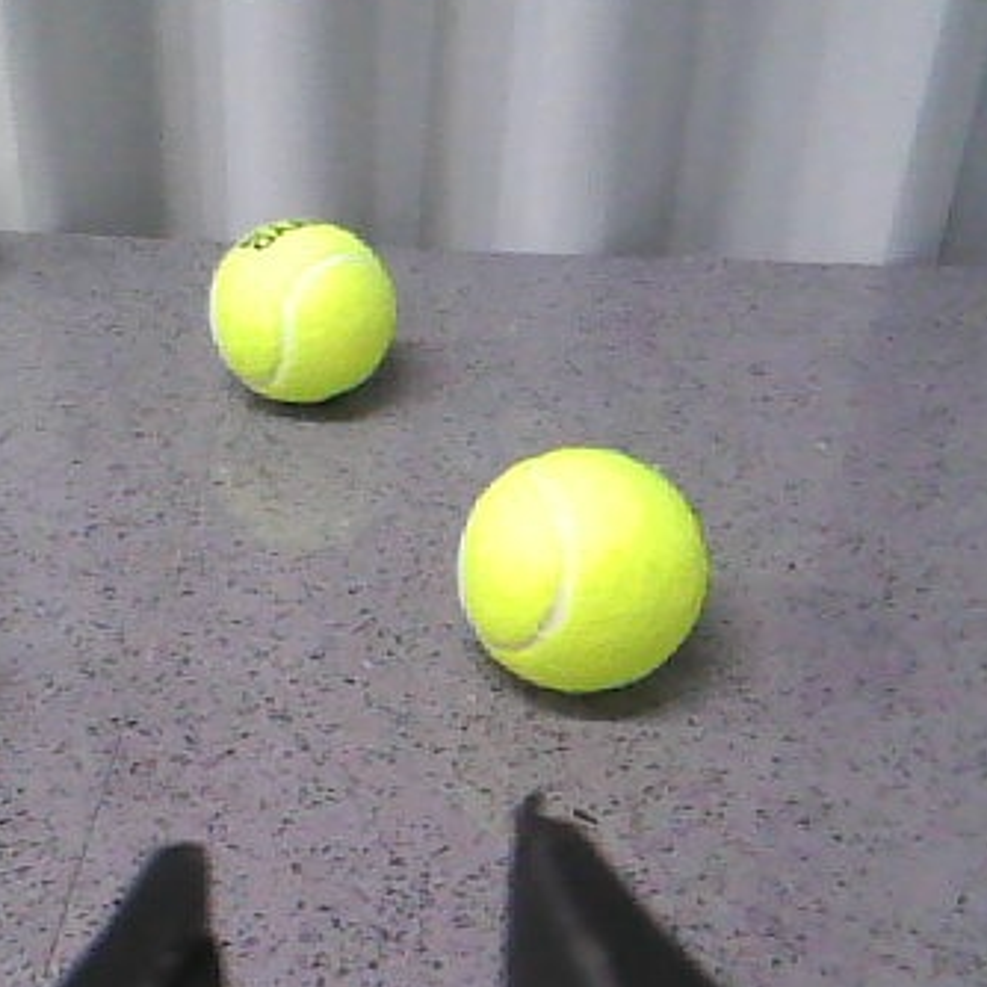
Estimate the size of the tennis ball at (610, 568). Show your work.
True size ≈ 6.5 cm
Endpoints: (459, 568), (707, 568)
Size in the image = 707 - 459 = 248 px
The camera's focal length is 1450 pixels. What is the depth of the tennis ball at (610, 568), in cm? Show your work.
Depth = focal length * true size / size in the image = 1450 * 6.5 / 248 = 38.0 cm
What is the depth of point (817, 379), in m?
0.568
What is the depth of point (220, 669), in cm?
41.1
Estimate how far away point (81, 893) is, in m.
0.342
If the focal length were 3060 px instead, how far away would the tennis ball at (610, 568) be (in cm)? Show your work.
Depth = focal length * true size / size in the image = 3060 * 6.5 / 248 = 80.2 cm
